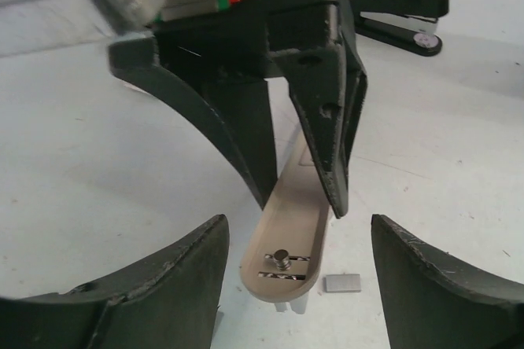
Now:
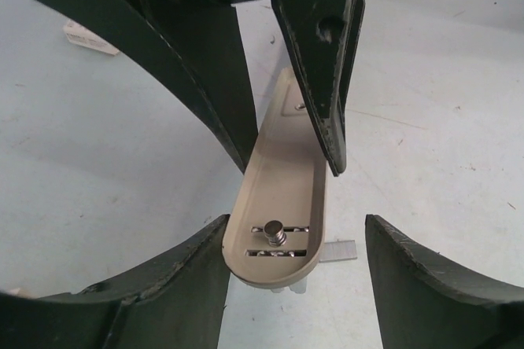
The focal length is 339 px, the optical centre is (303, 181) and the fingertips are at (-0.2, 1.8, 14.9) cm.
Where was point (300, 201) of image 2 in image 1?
[305, 236]
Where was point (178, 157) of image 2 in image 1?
[208, 190]
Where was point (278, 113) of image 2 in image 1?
[296, 163]
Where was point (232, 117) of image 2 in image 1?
[257, 164]
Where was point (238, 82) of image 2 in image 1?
[264, 138]
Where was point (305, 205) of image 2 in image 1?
[309, 240]
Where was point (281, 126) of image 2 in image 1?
[297, 174]
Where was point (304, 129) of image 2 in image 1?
[315, 178]
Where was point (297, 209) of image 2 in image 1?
[302, 242]
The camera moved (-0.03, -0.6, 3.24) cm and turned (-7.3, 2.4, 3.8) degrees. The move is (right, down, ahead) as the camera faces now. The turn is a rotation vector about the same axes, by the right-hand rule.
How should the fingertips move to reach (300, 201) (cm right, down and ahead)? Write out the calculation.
In image 1: (305, 236)
Lens distortion: small
Without the rotation = (305, 236) rotated by (7.3, -2.4, -3.8) degrees = (293, 193)
Parallax in y = 193 - 201 = -8 px, too small to triangulate
Depth ~ 14.1 cm
Right of the camera = (x - centre x) * depth / focal length = (300 - 303) * 14.1 / 339 = -0.1 cm
Down from the camera = (y - centre y) * depth / focal length = (201 - 181) * 14.1 / 339 = 0.8 cm
Offset = (right, down, depth) - fingertips = (-0.1, 0.8, 14.1) - (-0.2, 1.8, 14.9) = (0.1, -1.0, -0.8) cm
Between the fingers? maybe
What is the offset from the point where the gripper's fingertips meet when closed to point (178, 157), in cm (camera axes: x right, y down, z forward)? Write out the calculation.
In image 1: (208, 190)
Lens distortion: small
Without the rotation = (208, 190) rotated by (7.3, -2.4, -3.8) degrees = (191, 153)
Parallax in x = 191 - 178 = 13 px
Pixels from centre = 191 - 303 = -112 px
Depth = (focal length * move right - pixels from centre * move ahead) / parallax = (339 * (-0.03) - (-112) * 3.24) / 13 = (-10.17 - (-362.88)) / 13 = 352.71 / 13 = 27.1 cm
Right of the camera = (x - centre x) * depth / focal length = (178 - 303) * 27.1 / 339 = -10.0 cm
Down from the camera = (y - centre y) * depth / focal length = (157 - 181) * 27.1 / 339 = -1.9 cm
Offset = (right, down, depth) - fingertips = (-10.0, -1.9, 27.1) - (-0.2, 1.8, 14.9) = (-9.8, -3.7, 12.2) cm
Between the fingers? no
